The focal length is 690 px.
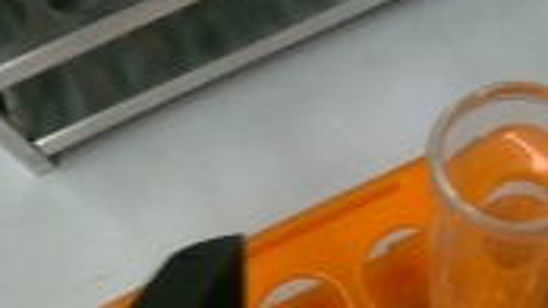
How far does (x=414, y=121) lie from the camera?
7.71 inches

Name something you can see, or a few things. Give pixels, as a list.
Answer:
- clear open-topped glass test tube (505, 246)

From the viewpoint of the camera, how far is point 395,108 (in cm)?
19.9

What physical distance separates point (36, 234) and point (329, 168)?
8.7 centimetres

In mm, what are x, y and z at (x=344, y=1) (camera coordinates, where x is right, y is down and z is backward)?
(22, -45, -207)

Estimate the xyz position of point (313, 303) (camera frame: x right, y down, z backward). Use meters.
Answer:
(0.007, 0.028, -0.125)

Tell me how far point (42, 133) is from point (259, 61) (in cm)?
6.7

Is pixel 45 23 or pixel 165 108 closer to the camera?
pixel 45 23

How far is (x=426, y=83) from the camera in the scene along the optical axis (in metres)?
0.201

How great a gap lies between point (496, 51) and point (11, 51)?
13.2 cm

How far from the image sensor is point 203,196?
0.656ft

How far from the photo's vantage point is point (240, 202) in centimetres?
19.6

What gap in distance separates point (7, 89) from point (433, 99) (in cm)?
11.9

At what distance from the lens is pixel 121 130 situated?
0.218 metres

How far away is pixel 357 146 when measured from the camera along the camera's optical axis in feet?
0.643

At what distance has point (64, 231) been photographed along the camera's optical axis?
0.205 m

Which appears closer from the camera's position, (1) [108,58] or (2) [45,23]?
(2) [45,23]
